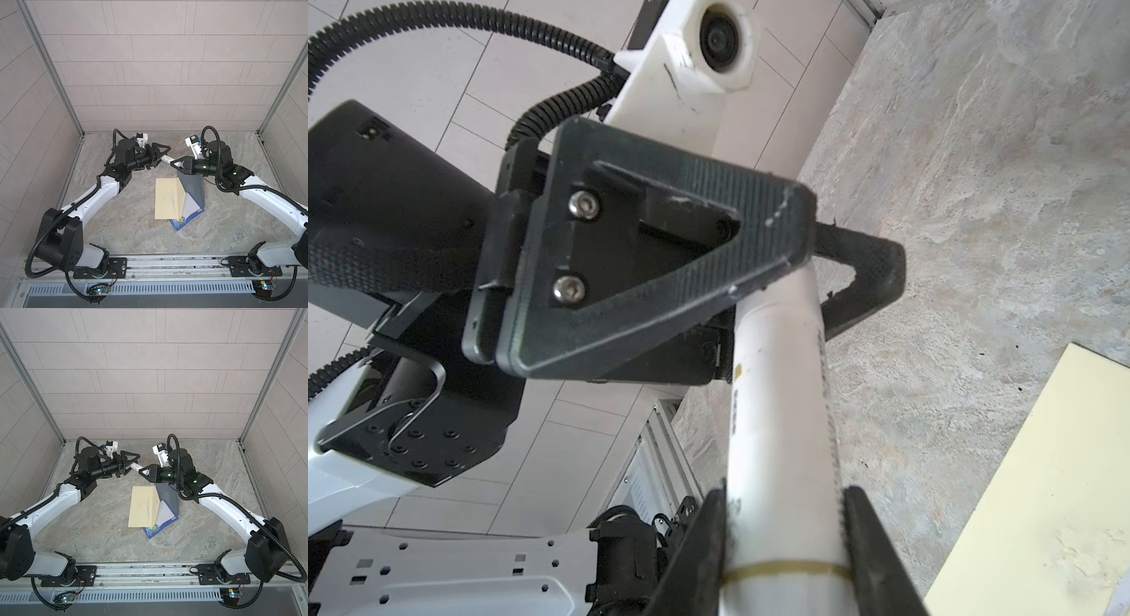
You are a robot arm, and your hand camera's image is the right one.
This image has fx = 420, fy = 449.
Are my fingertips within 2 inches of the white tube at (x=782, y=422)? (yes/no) Yes.
